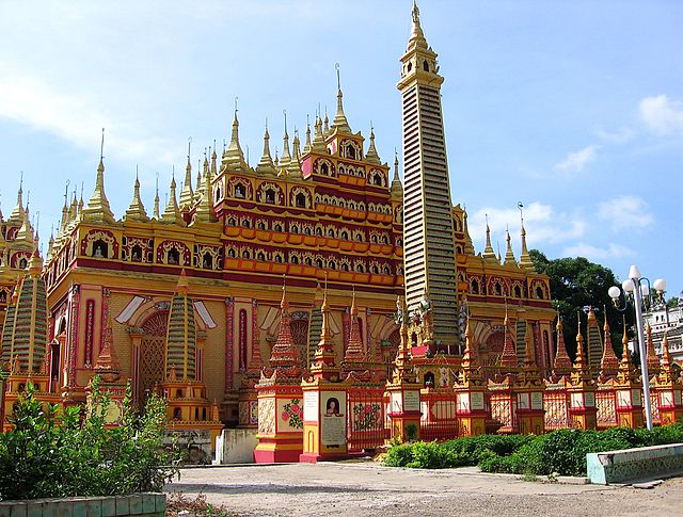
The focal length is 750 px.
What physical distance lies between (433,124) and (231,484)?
70.1 feet

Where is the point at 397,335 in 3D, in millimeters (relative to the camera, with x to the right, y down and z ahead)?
(2684, 3681, 35938)

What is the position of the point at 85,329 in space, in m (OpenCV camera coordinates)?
(-9.76, 2.73, 28.66)

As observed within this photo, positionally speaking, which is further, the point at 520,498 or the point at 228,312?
the point at 228,312

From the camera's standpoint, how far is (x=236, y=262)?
1308 inches

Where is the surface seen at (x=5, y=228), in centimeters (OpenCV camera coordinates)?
(-2278, -203, 5091)

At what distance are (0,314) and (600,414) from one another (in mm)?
26889

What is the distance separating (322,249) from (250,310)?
5142mm

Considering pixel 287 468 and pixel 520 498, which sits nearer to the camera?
pixel 520 498

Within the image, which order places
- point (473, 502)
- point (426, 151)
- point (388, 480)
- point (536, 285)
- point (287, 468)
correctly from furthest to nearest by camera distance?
point (536, 285), point (426, 151), point (287, 468), point (388, 480), point (473, 502)

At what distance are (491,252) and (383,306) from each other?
30.5ft

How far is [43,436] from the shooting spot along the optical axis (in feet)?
25.8

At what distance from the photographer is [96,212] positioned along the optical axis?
30812mm

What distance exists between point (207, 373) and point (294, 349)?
9.05m

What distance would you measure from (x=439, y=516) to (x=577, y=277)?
52.8 meters

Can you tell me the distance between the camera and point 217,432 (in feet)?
83.3

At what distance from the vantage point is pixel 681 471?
46.0 feet

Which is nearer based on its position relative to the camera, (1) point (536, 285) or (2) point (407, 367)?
(2) point (407, 367)

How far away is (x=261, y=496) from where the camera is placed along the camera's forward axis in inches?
468

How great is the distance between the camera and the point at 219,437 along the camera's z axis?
2338 cm

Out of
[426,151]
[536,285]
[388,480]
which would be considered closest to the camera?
[388,480]

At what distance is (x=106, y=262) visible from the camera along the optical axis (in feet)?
98.3

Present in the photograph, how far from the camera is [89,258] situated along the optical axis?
29516 millimetres
